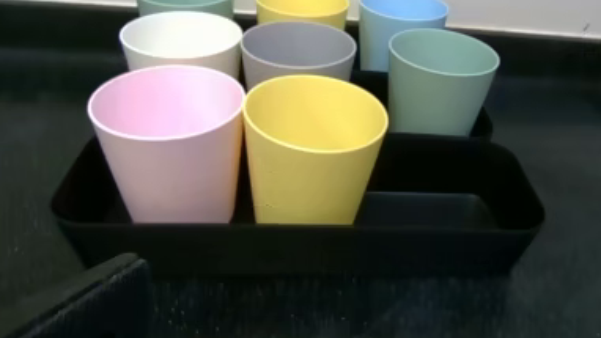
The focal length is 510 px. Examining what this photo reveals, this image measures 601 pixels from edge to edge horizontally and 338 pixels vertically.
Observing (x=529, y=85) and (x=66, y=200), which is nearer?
(x=66, y=200)

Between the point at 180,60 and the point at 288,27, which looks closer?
the point at 180,60

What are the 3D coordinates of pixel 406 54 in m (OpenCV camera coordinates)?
(0.082, -0.089, 0.383)

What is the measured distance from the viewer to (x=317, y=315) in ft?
0.904

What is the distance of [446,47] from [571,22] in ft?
0.707

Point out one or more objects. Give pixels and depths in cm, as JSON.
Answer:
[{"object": "tray", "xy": [444, 209], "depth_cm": 34.5}]

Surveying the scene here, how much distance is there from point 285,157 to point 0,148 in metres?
0.251

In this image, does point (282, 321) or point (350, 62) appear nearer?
point (282, 321)

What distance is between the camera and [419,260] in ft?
0.937

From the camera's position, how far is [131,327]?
0.327ft

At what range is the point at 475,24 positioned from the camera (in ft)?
1.669

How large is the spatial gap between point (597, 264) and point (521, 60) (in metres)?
0.276

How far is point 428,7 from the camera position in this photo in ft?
1.483

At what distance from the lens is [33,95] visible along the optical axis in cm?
45.8

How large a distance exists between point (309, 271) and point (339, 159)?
78 millimetres

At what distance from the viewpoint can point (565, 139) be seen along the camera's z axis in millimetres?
424

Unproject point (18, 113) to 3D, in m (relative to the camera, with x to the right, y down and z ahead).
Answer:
(-0.221, -0.045, 0.433)

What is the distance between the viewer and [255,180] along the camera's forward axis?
0.278 m
